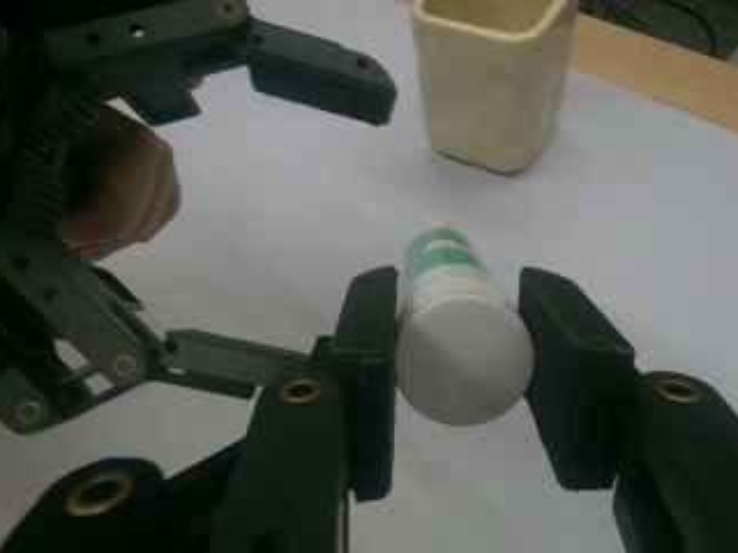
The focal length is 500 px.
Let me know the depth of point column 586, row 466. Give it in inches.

About 2.9 in from the camera.

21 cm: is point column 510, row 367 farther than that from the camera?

nope

